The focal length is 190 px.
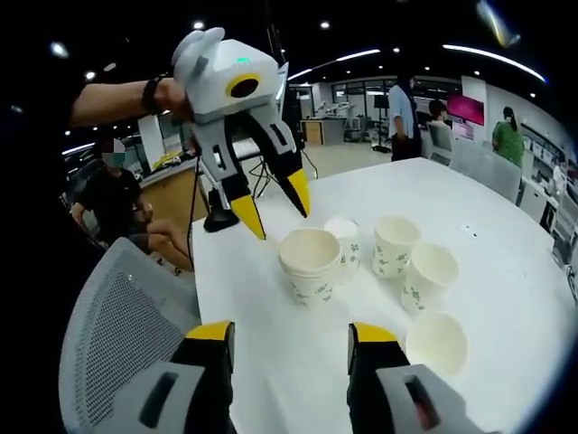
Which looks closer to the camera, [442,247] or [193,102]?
[193,102]

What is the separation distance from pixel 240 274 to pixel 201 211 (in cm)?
161.6

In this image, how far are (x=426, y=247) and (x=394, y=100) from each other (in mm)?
1992

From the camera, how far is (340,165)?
9.683 feet

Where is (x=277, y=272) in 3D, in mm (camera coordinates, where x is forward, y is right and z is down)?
(321, -21, 71)

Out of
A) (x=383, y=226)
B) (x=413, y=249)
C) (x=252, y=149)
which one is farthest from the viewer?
(x=252, y=149)

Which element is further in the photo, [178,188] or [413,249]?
[178,188]

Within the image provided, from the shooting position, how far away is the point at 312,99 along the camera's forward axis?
16.059 feet

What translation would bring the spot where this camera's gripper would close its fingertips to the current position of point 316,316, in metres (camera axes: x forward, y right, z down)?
(0.118, 0.026, 0.065)

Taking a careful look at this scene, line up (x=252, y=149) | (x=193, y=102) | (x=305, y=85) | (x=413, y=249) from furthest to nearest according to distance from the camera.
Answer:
(x=305, y=85), (x=252, y=149), (x=413, y=249), (x=193, y=102)

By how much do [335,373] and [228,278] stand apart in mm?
236

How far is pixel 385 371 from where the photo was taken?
0.167 ft

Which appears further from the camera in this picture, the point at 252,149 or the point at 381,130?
the point at 381,130

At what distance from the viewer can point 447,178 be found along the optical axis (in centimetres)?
60.3

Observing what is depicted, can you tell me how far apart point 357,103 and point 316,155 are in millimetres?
2849

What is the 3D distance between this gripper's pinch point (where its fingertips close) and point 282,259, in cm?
8.8

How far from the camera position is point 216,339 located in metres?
0.081

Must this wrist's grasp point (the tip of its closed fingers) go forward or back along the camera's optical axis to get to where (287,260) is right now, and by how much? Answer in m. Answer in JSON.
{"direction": "forward", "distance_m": 0.082}

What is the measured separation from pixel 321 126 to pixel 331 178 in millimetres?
4147

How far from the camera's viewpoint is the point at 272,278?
312 mm

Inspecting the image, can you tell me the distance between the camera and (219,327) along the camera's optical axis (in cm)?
9.3

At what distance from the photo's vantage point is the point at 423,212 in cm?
41.9

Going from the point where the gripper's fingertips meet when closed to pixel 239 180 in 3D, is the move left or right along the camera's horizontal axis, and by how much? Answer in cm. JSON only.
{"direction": "left", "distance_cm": 5.7}

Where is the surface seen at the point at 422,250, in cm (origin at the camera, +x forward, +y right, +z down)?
(20.3, 17.2, 2.4)

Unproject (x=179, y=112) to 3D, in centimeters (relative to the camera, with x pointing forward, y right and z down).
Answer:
(16.3, -13.0, -14.0)

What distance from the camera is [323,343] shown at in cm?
21.2

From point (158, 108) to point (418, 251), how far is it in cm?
39.1
